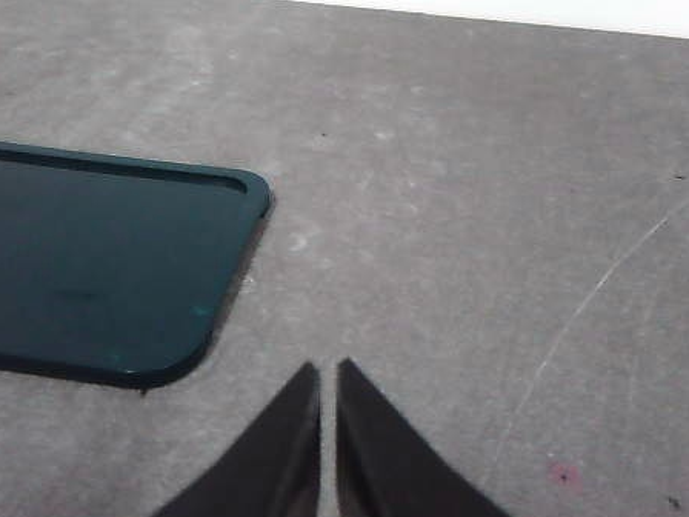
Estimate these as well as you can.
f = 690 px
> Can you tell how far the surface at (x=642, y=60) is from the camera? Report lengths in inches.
about 24.1 inches
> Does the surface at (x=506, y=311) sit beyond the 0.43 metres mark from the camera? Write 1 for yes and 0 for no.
0
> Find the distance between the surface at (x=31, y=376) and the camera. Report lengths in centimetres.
about 27.5 centimetres
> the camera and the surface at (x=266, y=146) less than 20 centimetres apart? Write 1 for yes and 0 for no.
0
